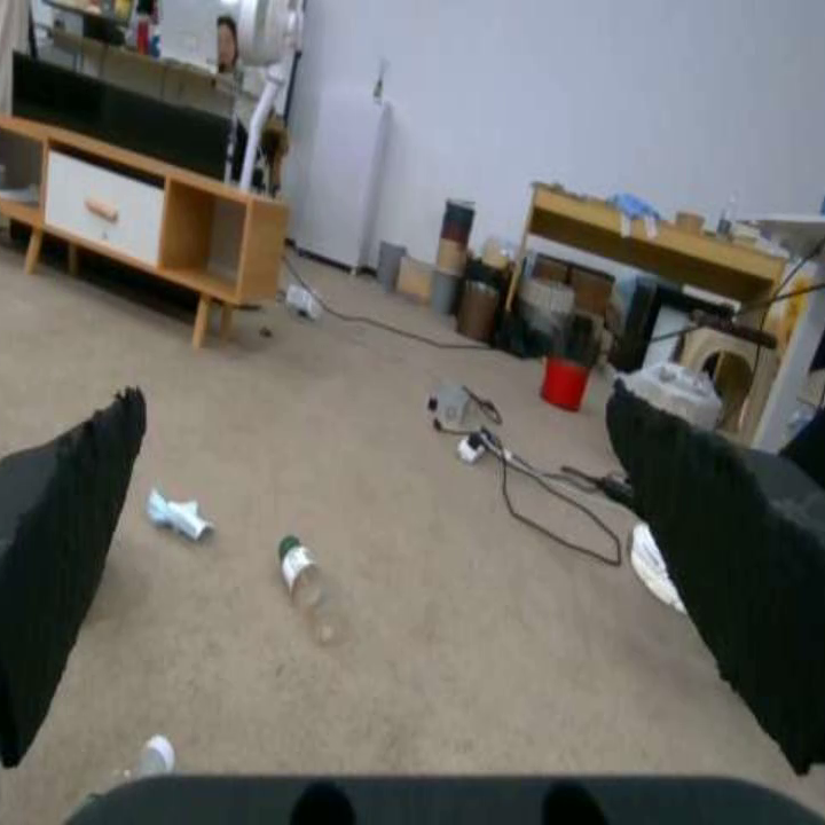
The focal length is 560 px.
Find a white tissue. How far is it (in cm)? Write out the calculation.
Position in the image: (166, 513)
Edges: (148, 502), (212, 529)
Size in the image = sqrt((212 - 148)^2 + (529 - 502)^2) = 69 px
True size ≈ 11.6 cm
Distance = focal length * true size / size in the image = 560 * 11.6 / 69 = 94.1 cm
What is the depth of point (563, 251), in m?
4.331
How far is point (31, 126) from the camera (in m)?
1.903
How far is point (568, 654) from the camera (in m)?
0.970
